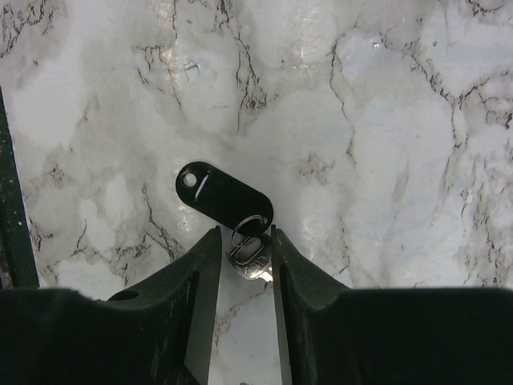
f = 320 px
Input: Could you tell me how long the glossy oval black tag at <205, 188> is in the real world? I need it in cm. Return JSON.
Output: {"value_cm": 4.9}
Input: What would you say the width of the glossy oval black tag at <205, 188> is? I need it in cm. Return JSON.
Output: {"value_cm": 2.2}
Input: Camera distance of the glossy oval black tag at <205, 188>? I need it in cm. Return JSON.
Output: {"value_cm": 14.7}
